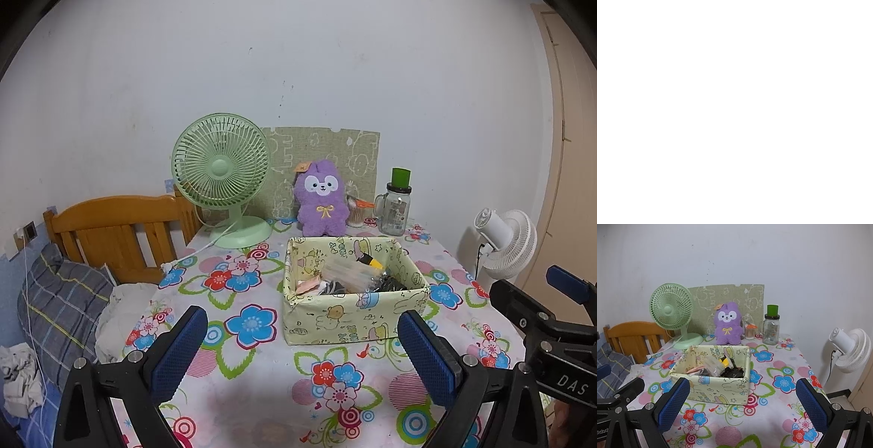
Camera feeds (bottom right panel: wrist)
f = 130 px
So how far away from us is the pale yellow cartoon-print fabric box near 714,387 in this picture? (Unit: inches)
About 10.7 inches.

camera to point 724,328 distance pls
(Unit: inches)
Looks like 23.8 inches.

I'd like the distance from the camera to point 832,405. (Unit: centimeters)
About 5.8 centimeters from the camera.

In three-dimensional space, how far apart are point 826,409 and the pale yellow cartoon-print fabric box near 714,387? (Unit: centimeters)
About 25.2 centimeters apart.

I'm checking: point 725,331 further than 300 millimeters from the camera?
yep

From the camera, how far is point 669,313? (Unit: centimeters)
About 48.7 centimeters from the camera.

